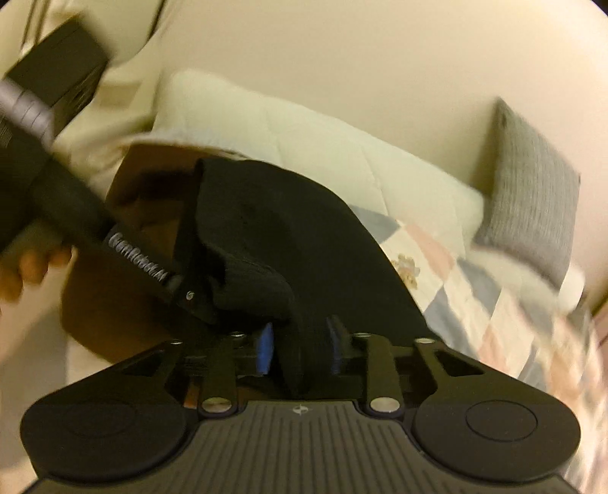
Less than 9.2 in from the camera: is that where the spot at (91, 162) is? No
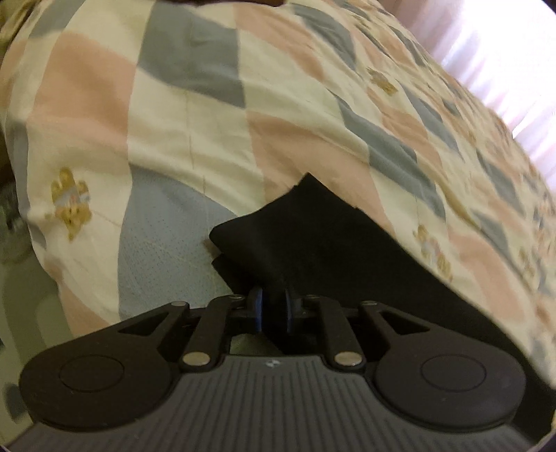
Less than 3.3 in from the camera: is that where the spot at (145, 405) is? Yes
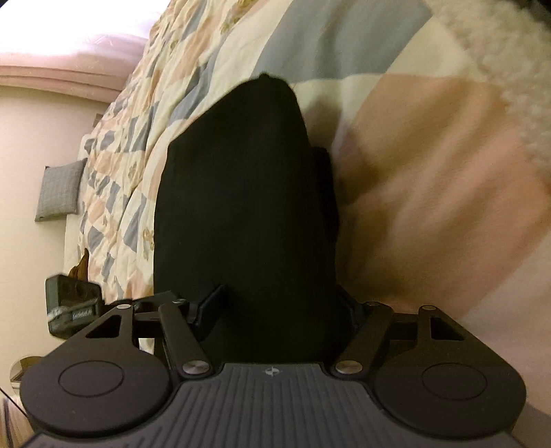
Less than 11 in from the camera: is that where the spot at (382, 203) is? Yes
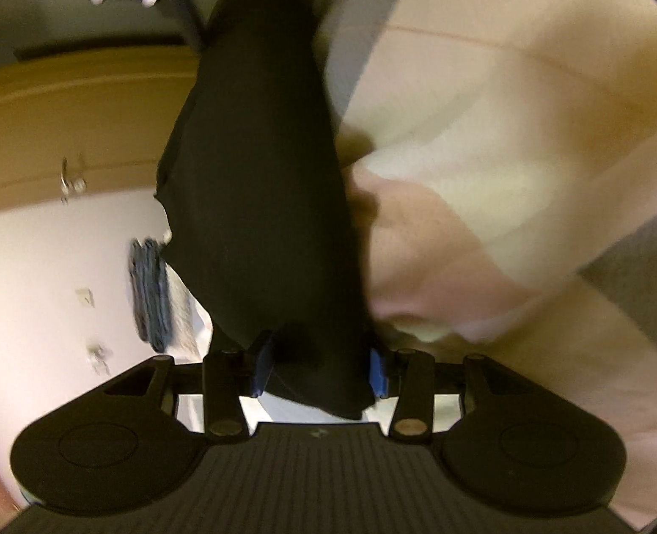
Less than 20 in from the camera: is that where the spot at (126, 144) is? No
